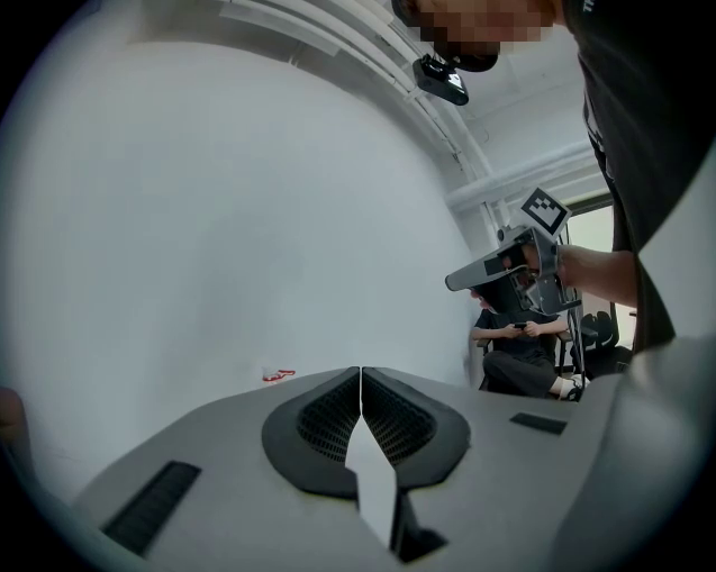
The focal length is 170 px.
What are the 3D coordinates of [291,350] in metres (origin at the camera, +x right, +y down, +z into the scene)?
(-0.166, 0.161, 0.397)

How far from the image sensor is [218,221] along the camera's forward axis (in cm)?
32.6

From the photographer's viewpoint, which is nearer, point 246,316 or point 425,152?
point 246,316

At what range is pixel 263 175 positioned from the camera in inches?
16.21

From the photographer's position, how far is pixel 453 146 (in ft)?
5.23

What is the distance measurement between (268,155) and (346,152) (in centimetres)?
40.5

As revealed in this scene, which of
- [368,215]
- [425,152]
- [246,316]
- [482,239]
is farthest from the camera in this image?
[482,239]

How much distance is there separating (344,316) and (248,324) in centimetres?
26.9

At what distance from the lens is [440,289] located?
1.03m

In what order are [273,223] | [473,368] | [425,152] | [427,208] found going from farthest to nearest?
[425,152]
[473,368]
[427,208]
[273,223]

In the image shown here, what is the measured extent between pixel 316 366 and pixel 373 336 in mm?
233

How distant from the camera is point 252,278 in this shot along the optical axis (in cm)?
36.5

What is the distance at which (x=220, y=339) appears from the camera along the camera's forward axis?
299 millimetres

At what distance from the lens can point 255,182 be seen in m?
0.40

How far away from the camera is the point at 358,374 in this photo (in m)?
0.10

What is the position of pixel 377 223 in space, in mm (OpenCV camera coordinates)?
(83, -277, 716)

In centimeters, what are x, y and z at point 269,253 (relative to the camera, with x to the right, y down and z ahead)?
(-22.5, -8.3, 40.0)

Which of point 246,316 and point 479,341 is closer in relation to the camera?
point 246,316

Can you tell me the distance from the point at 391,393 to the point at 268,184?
0.56m

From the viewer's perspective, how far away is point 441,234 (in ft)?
4.09

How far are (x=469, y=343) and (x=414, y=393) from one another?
1640 mm

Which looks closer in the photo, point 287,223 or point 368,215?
point 287,223

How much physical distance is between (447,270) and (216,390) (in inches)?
54.47
